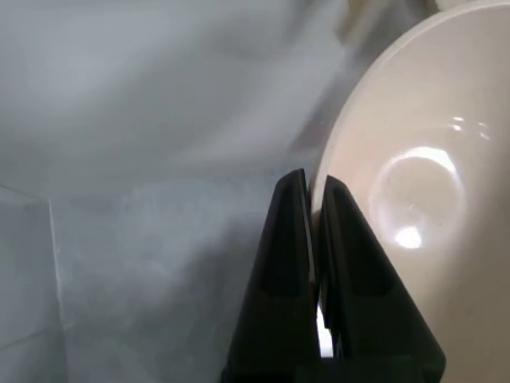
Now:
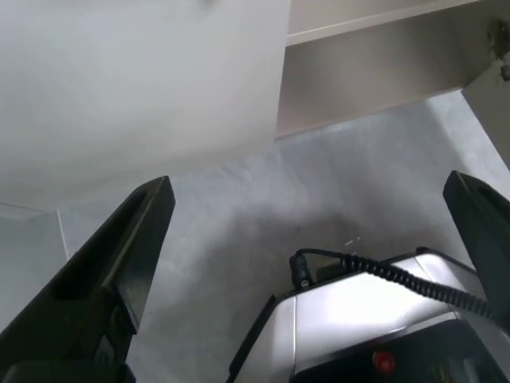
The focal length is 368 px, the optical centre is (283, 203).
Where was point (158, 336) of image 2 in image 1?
[140, 336]
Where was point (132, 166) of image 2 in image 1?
[145, 168]
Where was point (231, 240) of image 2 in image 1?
[223, 247]
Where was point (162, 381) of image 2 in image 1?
[140, 382]
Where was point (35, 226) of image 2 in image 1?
[28, 216]
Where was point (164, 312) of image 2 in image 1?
[150, 313]
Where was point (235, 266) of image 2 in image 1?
[225, 273]
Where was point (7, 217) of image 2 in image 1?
[4, 205]
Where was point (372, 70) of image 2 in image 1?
hidden
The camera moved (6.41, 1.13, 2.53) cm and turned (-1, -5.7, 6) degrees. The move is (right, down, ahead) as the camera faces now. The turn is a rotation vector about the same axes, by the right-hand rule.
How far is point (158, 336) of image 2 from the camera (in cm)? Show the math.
In image 1: (140, 336)
Lens distortion: small
Corrected for the turn = (140, 336) rotated by (1, 5.7, -6) degrees = (195, 337)
Shift in x = 195 - 158 = 37 px
Pixels from centre = 195 - 283 = -88 px
Depth = (focal length * move right - pixels from centre * move ahead) / shift = (368 * 6.41 - (-88) * 2.53) / 37 = (2358.88 - (-222.64)) / 37 = 2581.52 / 37 = 69.8 cm
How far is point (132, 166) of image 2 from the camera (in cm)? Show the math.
In image 1: (145, 168)
Lens distortion: small
Corrected for the turn = (145, 168) rotated by (1, 5.7, -6) degrees = (182, 175)
Shift in x = 182 - 132 = 50 px
Pixels from centre = 182 - 283 = -101 px
Depth = (focal length * move right - pixels from centre * move ahead) / shift = (368 * 6.41 - (-101) * 2.53) / 50 = (2358.88 - (-255.53)) / 50 = 2614.41 / 50 = 52.3 cm
